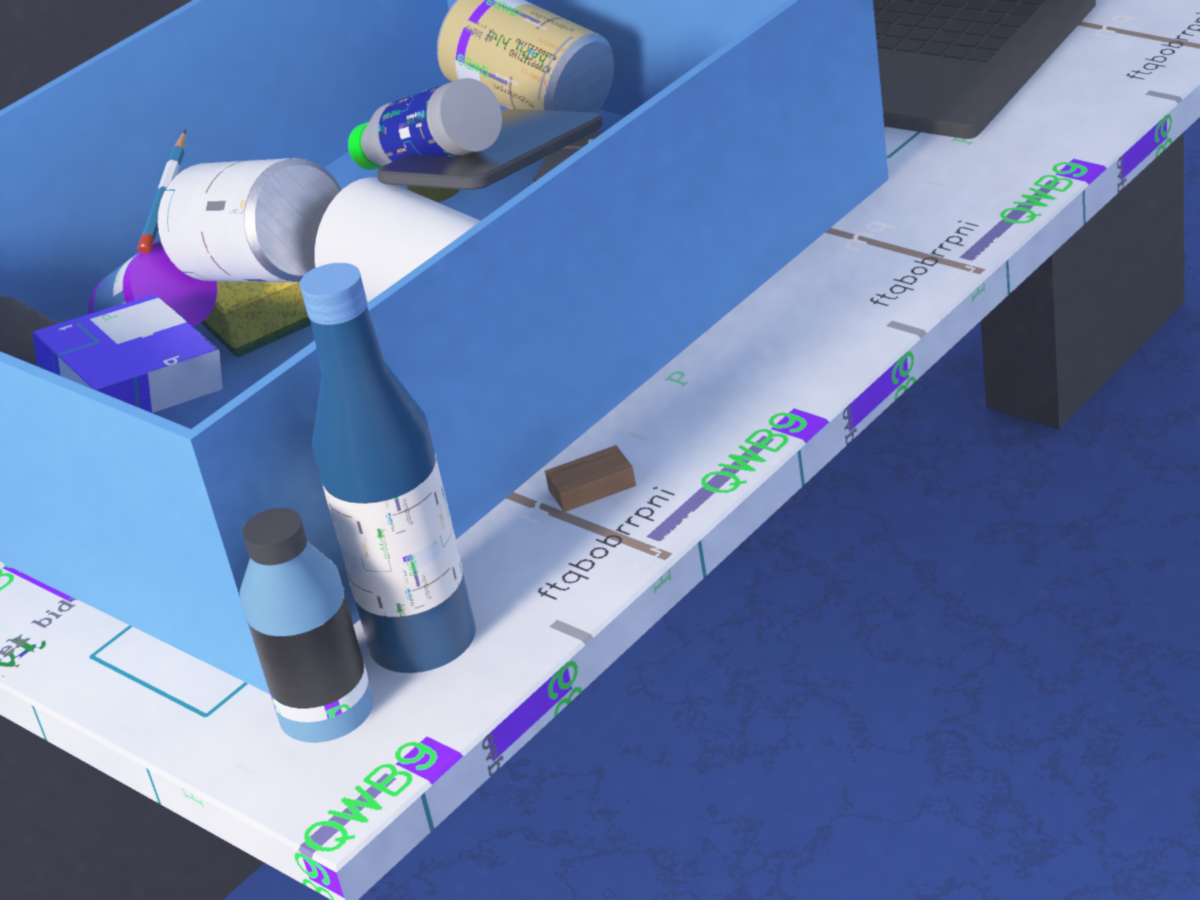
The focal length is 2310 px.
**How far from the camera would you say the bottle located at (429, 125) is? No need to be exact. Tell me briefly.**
138 centimeters, roughly.

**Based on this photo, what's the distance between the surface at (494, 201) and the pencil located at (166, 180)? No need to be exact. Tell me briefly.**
Approximately 26 centimeters.

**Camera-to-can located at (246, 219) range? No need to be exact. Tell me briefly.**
About 136 centimeters.

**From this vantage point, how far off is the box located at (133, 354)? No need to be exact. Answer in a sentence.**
That's 136 centimeters.

